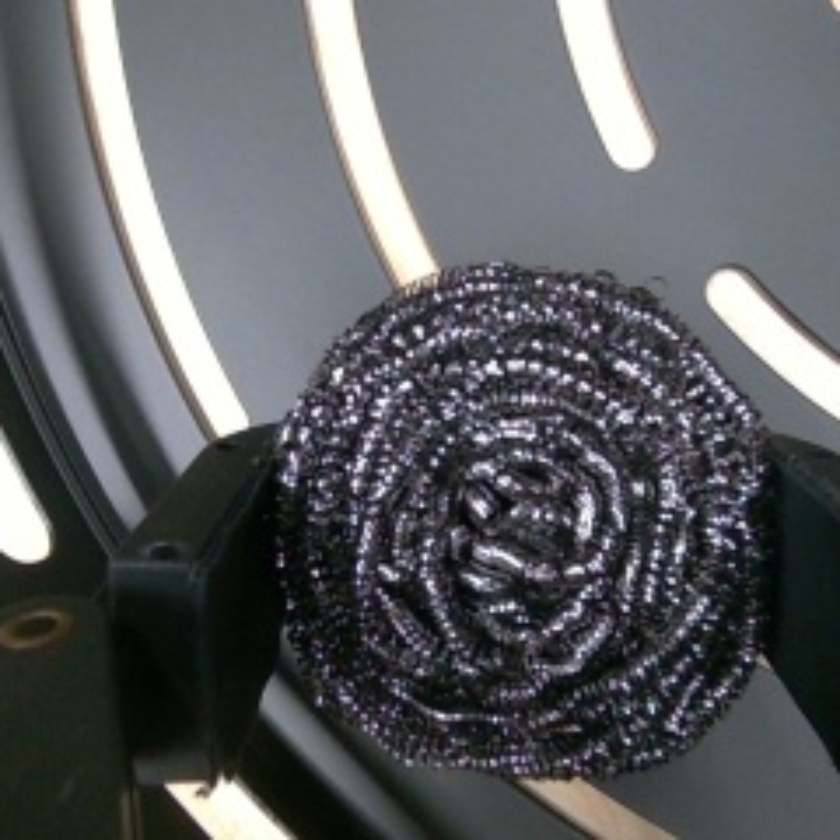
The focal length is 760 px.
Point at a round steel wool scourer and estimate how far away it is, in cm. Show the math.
Pixel: (523, 439)
Edge pixels: (523, 271), (523, 775)
Apparent size = 775 - 271 = 504 px
Physical size: about 5.5 cm
Depth = focal length * physical size / apparent size = 760 * 5.5 / 504 = 8.3 cm
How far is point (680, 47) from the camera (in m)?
0.121
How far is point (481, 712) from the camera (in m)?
0.082
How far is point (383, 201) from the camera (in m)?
0.127
